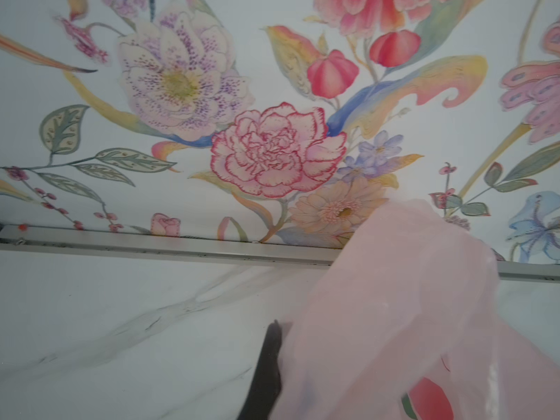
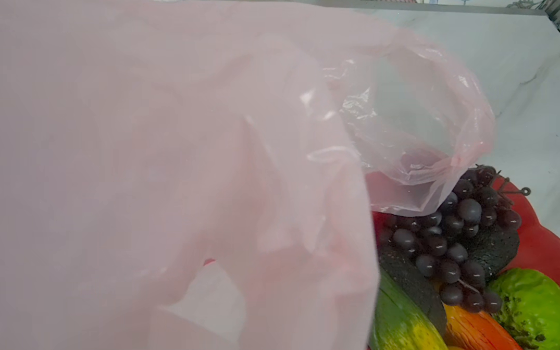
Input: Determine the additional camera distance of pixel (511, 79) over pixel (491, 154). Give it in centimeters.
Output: 8.4cm
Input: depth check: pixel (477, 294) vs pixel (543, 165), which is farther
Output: Pixel (543, 165)
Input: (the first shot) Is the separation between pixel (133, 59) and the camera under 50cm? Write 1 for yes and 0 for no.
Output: 1
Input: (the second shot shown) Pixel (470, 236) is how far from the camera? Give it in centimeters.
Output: 33.7cm
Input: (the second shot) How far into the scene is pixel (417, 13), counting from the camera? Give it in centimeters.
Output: 57.7cm
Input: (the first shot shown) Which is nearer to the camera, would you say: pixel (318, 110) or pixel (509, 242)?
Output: Pixel (318, 110)
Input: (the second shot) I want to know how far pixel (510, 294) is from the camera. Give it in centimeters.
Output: 30.9cm
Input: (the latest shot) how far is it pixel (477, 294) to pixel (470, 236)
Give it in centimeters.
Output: 5.3cm
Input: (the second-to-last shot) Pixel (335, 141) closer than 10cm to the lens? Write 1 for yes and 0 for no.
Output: 0
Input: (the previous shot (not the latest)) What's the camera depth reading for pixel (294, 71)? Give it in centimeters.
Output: 20.2cm
